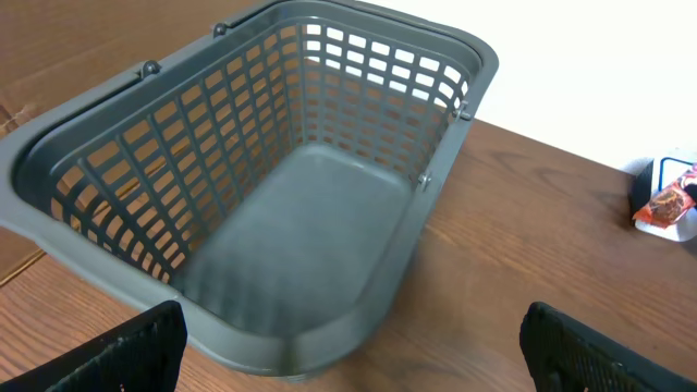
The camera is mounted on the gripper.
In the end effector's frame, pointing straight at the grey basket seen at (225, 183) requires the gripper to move down.
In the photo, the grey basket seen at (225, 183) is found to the left of the gripper.
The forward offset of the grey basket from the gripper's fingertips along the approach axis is 38.7 cm.
